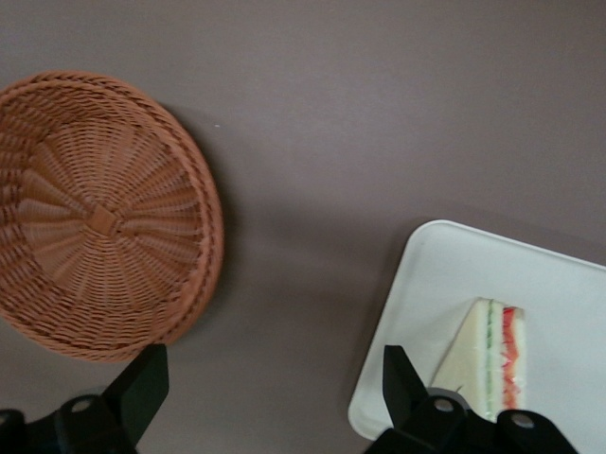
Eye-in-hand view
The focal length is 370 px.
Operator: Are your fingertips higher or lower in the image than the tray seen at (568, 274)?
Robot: lower
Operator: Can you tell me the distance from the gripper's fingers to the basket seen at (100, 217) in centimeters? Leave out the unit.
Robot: 32.7
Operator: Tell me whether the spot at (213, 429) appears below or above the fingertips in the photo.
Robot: below
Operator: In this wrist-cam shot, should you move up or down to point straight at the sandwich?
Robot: down
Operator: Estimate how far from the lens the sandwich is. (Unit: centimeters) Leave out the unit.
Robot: 34.6
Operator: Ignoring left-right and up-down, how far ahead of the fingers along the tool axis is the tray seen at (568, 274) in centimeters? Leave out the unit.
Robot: 20.3
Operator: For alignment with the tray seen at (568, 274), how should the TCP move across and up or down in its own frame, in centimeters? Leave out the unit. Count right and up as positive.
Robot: (28.0, -2.5)
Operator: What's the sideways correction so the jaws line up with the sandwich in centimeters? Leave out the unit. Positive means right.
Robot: 18.6
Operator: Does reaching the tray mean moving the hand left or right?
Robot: right
